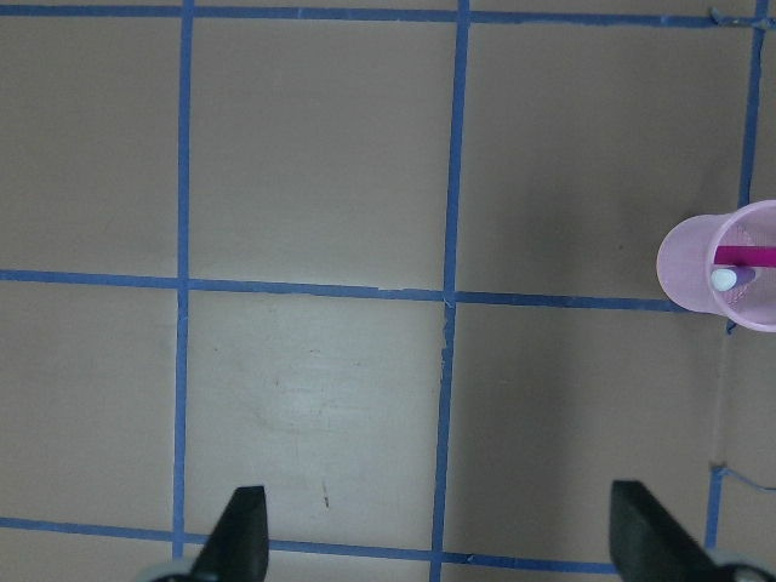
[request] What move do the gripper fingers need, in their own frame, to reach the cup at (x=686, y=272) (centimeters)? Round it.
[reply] right 21 cm, up 4 cm, forward 27 cm
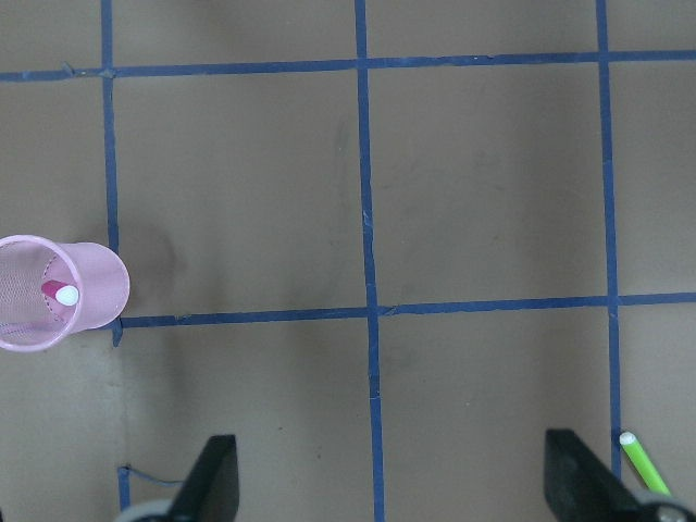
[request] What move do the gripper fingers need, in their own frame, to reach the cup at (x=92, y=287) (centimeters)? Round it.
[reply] left 22 cm, up 1 cm, forward 25 cm
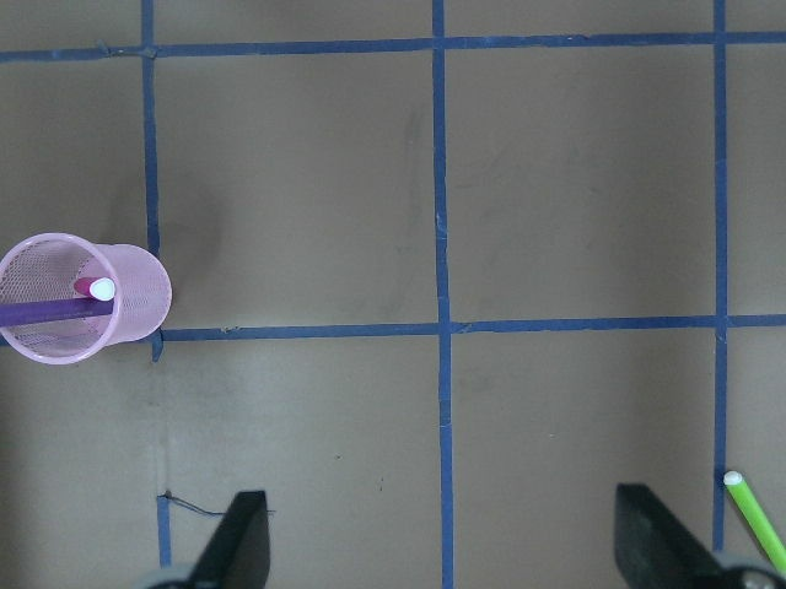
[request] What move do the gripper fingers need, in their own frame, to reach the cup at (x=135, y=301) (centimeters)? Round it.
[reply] left 20 cm, up 2 cm, forward 26 cm
